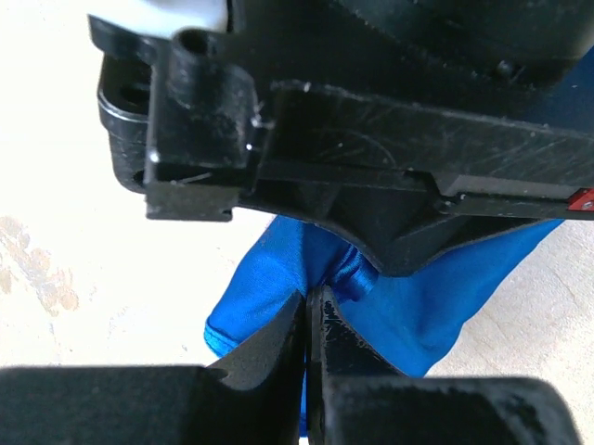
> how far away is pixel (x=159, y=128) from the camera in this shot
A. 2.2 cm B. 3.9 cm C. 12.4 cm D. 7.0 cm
B
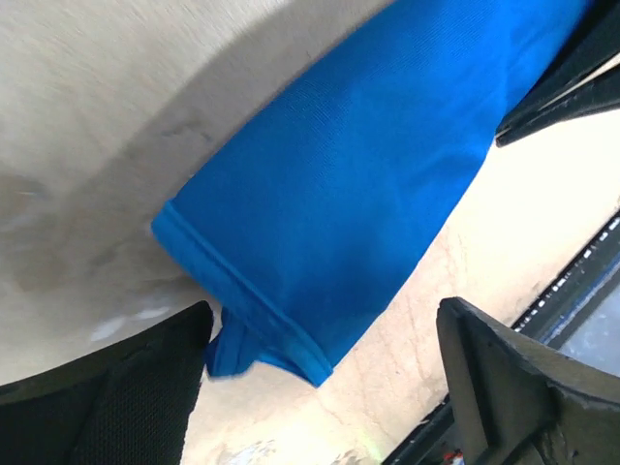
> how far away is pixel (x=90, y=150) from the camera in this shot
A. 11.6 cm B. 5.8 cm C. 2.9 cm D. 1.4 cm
A
